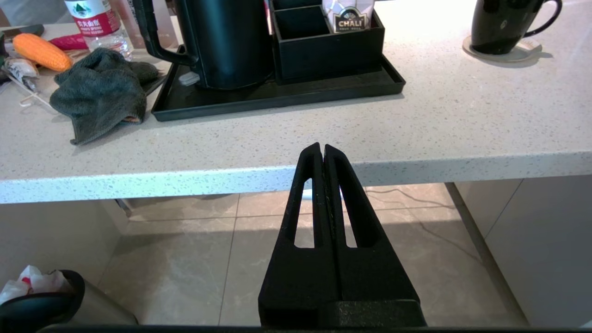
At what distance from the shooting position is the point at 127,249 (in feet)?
4.407

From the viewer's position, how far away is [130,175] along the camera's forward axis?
0.347m

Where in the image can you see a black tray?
(278, 95)

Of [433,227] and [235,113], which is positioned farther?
[433,227]

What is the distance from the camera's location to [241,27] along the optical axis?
0.421 m

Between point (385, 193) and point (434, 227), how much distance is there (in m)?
0.269

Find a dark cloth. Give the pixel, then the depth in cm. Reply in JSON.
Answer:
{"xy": [104, 89], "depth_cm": 43.0}

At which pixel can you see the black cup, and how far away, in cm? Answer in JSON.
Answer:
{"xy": [502, 23], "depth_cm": 46.3}

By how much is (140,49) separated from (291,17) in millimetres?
316

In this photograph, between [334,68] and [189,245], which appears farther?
[189,245]

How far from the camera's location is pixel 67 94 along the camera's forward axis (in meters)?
0.426

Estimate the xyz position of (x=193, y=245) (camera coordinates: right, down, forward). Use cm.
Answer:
(-46.0, 34.1, 133.9)

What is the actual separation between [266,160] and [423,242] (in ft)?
3.621

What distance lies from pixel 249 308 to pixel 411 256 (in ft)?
2.184

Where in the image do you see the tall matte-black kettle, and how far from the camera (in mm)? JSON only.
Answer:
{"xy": [226, 41], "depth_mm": 424}

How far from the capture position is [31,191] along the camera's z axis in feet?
1.187

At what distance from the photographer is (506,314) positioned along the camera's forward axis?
101.5 cm

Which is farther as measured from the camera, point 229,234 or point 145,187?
point 229,234

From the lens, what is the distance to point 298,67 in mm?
467

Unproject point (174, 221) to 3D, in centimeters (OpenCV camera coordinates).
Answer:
(-58.9, 24.9, 144.0)

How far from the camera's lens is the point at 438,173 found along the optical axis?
0.344 metres
